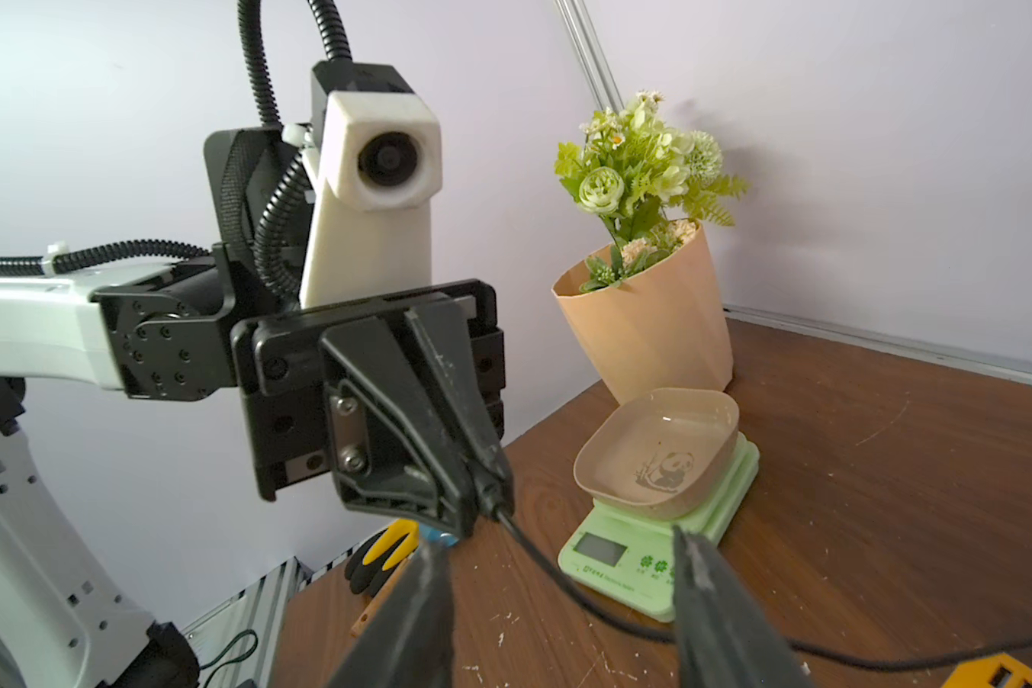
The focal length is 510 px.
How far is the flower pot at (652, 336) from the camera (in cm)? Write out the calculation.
Real span ≈ 16.8 cm
Opposite edges: (579, 341), (722, 305)
Span in pixels = √((722 - 579)² + (341 - 305)²) = 147 px
Distance from the camera = focal length · real span / span in pixels = 510 · 16.8 / 147 = 58.3 cm
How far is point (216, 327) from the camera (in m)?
0.25
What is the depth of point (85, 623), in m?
0.40
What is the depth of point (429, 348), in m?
0.18
